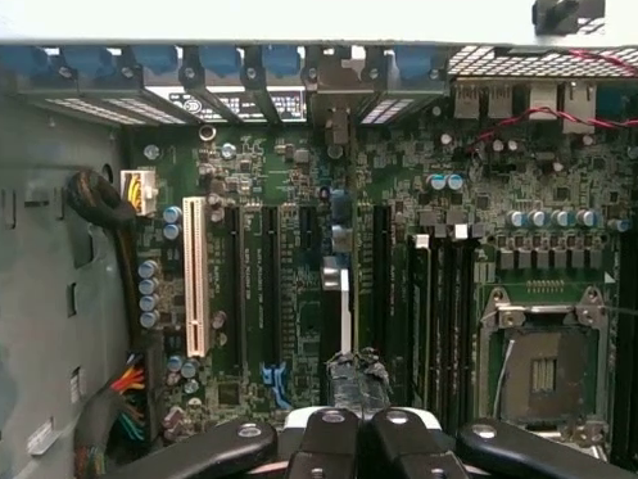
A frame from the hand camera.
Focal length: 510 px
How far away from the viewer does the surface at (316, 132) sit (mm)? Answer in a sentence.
The surface at (316, 132) sits 276 mm from the camera.

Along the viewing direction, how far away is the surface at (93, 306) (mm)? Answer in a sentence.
The depth at the surface at (93, 306) is 243 mm.

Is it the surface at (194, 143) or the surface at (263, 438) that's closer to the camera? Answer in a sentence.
The surface at (194, 143) and the surface at (263, 438) differ in depth, and the closer of them is the surface at (263, 438).

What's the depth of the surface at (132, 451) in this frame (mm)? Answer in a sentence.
The photo places the surface at (132, 451) at a depth of 257 mm.

